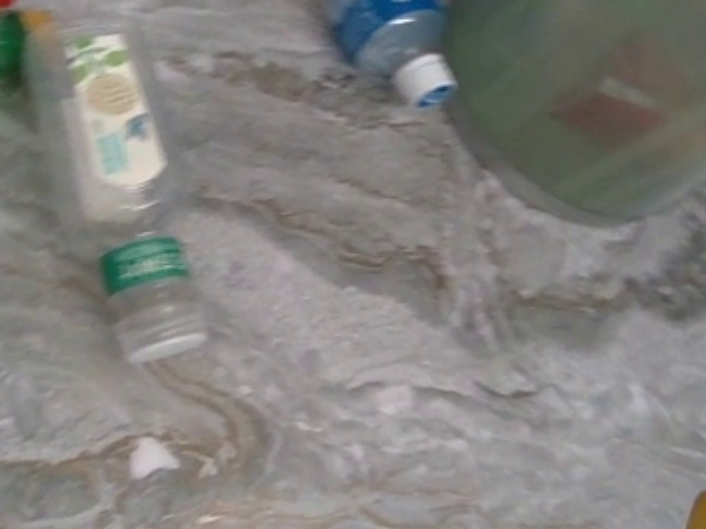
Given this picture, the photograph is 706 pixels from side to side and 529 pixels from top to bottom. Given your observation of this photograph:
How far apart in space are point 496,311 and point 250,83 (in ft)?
0.66

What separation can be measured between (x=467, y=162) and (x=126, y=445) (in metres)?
0.29

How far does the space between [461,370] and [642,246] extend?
7.58 inches

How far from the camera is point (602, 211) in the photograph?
0.52 metres

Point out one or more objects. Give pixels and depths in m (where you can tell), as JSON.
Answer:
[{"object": "bin", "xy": [628, 32], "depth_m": 0.403}, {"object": "blue-labelled bottle", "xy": [382, 2], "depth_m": 0.461}, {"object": "green band", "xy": [146, 264]}]

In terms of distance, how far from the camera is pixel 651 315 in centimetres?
52.7

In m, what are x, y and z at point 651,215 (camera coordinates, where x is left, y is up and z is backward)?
(-0.213, 0.035, -0.572)

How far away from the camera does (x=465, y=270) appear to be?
47.3cm

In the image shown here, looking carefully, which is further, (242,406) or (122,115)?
(242,406)

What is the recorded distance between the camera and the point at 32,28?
1.217 ft

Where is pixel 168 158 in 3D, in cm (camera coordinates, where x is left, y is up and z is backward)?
(8.5, 4.9, -34.7)

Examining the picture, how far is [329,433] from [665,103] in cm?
24.9

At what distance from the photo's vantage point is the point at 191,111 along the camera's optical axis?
0.43 meters

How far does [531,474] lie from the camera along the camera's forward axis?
1.416ft

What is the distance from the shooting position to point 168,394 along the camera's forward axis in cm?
36.0

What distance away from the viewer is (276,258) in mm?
418

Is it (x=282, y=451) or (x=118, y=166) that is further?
(x=282, y=451)

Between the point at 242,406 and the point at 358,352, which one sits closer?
the point at 242,406
